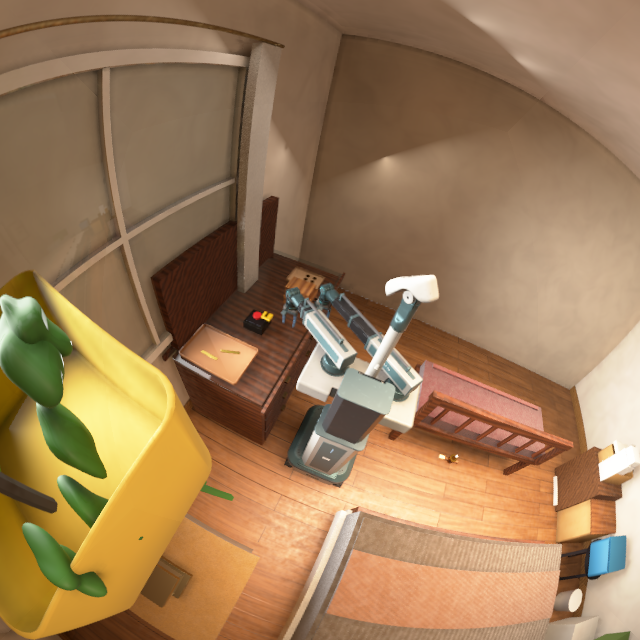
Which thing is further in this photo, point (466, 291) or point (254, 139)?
point (466, 291)

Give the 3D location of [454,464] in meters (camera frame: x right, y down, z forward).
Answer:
(1.238, 1.330, 2.111)

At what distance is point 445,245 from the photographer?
264.7 centimetres

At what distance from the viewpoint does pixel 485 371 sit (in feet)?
9.763

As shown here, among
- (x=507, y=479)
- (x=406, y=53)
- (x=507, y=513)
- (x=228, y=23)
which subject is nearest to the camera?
(x=228, y=23)

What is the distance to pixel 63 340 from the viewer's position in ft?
0.645

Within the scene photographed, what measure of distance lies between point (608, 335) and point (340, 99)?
429.2 centimetres

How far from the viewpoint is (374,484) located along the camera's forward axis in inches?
75.87

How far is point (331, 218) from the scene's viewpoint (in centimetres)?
295.3

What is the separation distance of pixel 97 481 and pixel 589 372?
4.992 meters

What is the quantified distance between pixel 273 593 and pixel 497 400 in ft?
7.676

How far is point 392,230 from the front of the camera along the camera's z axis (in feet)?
9.124

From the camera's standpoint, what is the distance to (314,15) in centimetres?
112.5

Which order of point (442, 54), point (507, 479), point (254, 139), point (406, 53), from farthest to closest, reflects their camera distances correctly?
point (507, 479) > point (406, 53) > point (442, 54) > point (254, 139)

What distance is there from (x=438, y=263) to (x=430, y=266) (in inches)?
3.92

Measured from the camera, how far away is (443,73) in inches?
61.22

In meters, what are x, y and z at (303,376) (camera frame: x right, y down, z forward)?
(-0.079, 0.269, 1.304)

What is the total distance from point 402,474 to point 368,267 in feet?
7.379

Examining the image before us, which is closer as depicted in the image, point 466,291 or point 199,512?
point 199,512

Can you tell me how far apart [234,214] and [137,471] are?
66.55 inches

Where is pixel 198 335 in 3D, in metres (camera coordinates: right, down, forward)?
(-0.777, 0.099, 1.660)

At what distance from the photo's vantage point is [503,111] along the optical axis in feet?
5.110

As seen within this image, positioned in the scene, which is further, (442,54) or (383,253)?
(383,253)
